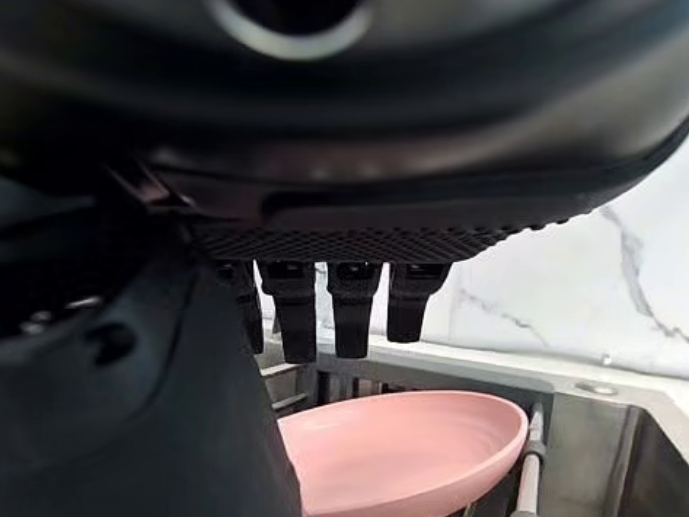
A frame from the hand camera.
Can you tell if point (424, 120) is closer to the camera than point (627, 268)?
=> Yes.
What's the straight distance from point (609, 271) over to point (443, 484), in mm?
=> Approx. 344 mm.
Need depth of point (316, 455) from the camera. (in mm)
=> Approx. 306 mm.
how far away is point (477, 286) from the camera in this shot
(in mm)
=> Approx. 492 mm.
Compute the norm of the vector from point (424, 120) to point (477, 286). (in mm)
=> Approx. 466 mm.
